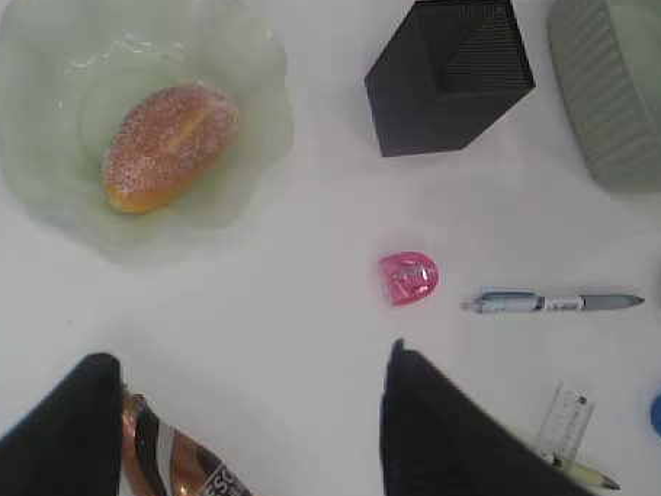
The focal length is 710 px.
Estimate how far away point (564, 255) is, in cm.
56.5
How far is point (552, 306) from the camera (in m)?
0.543
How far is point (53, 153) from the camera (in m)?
0.511
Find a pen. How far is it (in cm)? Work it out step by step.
Position in the image: (491, 303)
Edges: (464, 303), (642, 298)
Size in the image = sqrt((642 - 464)**2 + (303 - 298)**2) = 178 px
Real size ~ 14.2 cm
Distance = focal length * real size / size in the image = 710 * 14.2 / 178 = 56.6 cm
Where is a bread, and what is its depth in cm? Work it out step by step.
Position in the image: (172, 137)
Edges: (109, 200), (218, 91)
Size in the image = sqrt((218 - 109)**2 + (200 - 91)**2) = 154 px
Real size ~ 10.9 cm
Distance = focal length * real size / size in the image = 710 * 10.9 / 154 = 50.3 cm
